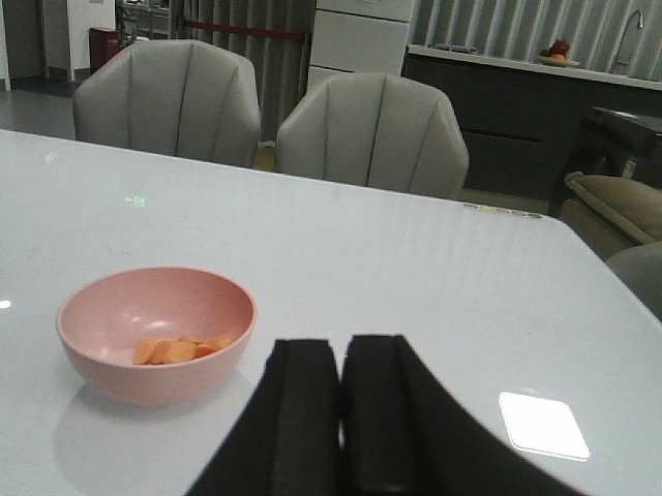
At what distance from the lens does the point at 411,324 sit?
1.652 ft

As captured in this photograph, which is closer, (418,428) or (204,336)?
(418,428)

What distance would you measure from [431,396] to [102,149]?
964 millimetres

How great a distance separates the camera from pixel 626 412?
0.423 metres

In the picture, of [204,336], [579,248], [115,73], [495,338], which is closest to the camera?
[204,336]

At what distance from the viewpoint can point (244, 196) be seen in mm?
785

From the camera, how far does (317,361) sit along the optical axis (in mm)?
108

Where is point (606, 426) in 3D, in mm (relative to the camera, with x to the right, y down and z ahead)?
(214, 150, 404)

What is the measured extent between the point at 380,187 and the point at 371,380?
1.194 m

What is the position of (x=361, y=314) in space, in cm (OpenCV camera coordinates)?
(2.6, 7.8, 51.0)

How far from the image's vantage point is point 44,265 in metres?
0.523

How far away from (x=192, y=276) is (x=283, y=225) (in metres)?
0.283

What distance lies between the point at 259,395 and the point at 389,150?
1.199m

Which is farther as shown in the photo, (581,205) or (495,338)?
(581,205)

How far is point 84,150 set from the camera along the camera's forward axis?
90.6 centimetres

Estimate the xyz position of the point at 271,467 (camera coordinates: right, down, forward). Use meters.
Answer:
(-0.010, 0.035, 0.077)

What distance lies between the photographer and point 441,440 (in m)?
0.078

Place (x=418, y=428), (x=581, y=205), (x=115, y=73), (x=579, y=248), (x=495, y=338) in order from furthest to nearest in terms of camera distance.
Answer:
(x=581, y=205)
(x=115, y=73)
(x=579, y=248)
(x=495, y=338)
(x=418, y=428)

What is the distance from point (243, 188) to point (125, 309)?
441 millimetres

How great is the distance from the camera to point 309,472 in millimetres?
77

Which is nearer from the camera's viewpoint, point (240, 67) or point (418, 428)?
point (418, 428)

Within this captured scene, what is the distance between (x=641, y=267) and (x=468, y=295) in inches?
10.63

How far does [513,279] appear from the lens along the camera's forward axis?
2.077 ft
